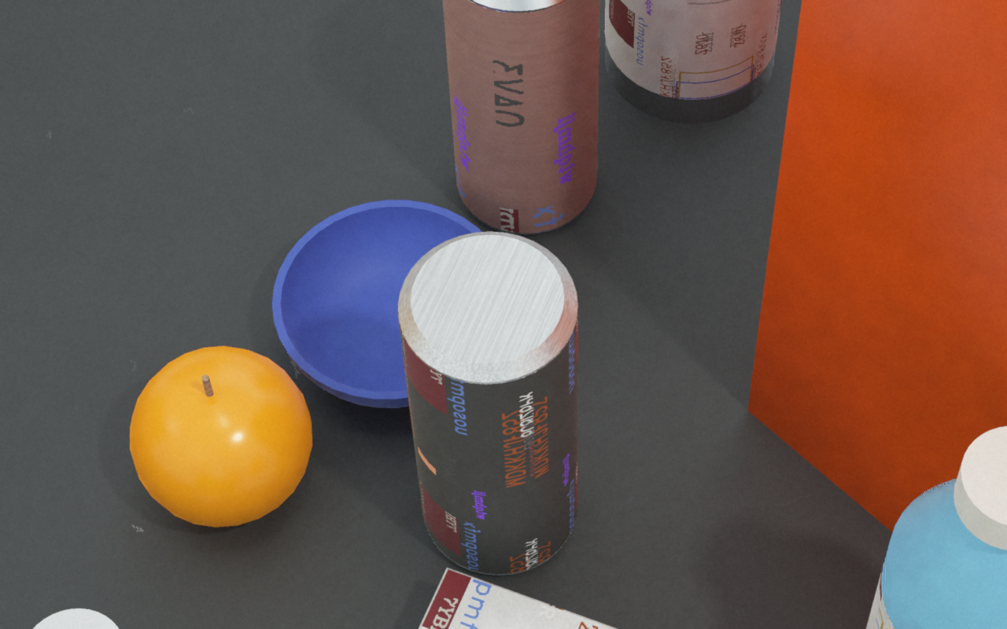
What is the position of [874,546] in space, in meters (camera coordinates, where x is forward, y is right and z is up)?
(0.740, 0.126, -0.079)

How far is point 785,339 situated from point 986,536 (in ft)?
0.53

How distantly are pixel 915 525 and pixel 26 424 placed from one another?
13.12 inches

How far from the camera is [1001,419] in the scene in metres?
0.64

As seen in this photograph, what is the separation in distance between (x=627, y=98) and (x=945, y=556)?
308 millimetres

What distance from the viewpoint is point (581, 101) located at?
75.7 cm

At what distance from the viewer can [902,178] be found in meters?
0.60

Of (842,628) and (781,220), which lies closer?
(781,220)

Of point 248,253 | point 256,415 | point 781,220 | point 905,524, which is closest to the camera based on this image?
point 905,524

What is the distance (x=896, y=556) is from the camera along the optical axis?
1.982 ft

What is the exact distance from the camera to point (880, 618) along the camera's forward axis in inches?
24.64

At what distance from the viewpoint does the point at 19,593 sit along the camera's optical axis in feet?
2.42

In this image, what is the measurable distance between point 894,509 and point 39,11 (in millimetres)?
398

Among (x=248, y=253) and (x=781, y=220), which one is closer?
(x=781, y=220)

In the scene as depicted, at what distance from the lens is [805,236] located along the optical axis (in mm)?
663

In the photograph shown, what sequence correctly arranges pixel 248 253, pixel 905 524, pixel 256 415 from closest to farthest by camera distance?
pixel 905 524 → pixel 256 415 → pixel 248 253

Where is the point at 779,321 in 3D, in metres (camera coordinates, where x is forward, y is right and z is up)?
(0.710, 0.090, -0.002)

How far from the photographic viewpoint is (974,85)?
0.55 m

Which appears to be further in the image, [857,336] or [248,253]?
[248,253]

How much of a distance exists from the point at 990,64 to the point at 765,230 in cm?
27.3

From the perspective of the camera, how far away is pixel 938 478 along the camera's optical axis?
69.4 centimetres

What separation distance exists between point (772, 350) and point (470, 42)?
14.4cm

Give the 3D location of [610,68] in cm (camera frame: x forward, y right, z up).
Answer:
(84.6, 4.1, 9.6)
